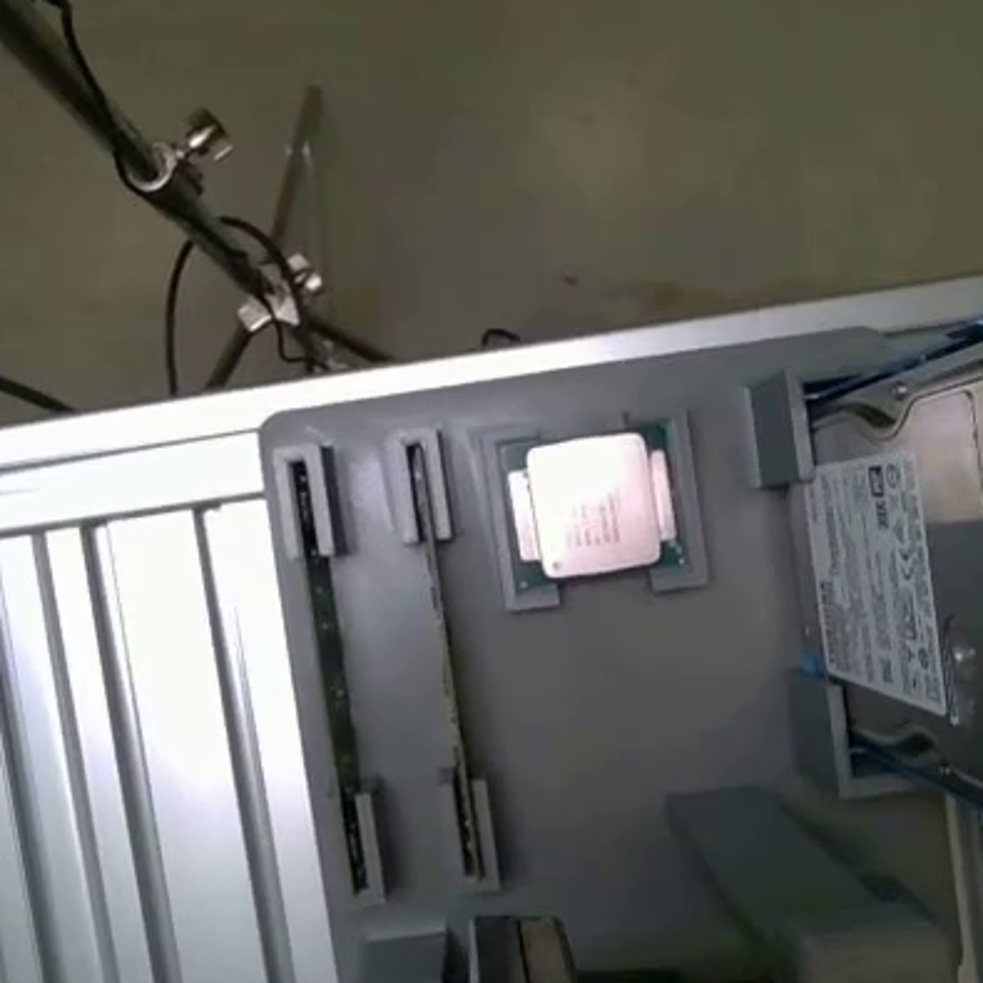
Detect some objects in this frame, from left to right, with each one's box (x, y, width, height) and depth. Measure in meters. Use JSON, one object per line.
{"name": "gray plastic block", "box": [744, 371, 70, 117], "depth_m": 0.292}
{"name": "gray plastic block", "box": [786, 669, 127, 130], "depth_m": 0.293}

